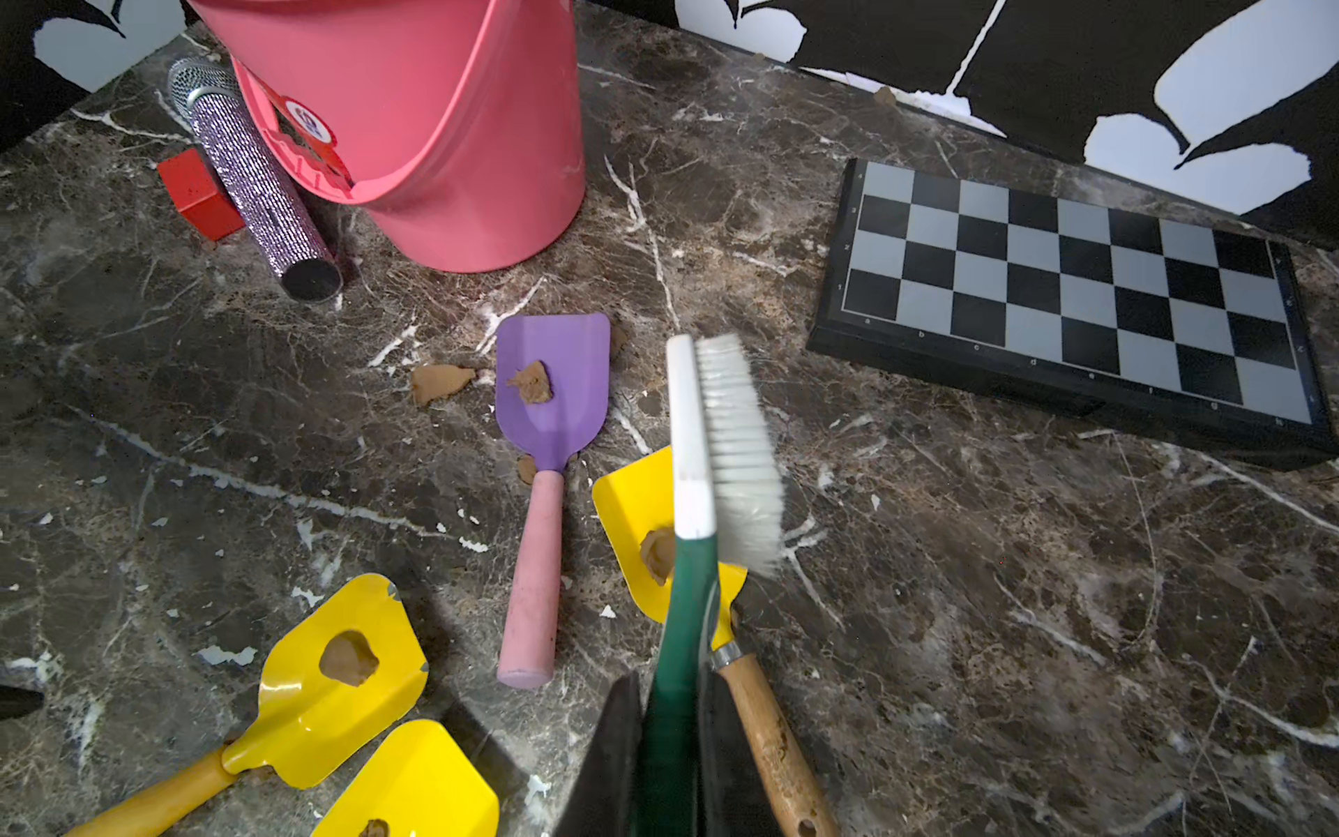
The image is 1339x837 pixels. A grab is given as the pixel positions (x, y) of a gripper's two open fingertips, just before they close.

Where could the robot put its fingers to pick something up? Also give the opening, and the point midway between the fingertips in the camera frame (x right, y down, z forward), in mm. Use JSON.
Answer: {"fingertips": [[511, 503], [590, 503]], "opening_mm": 46, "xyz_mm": [-65, 39, 272]}

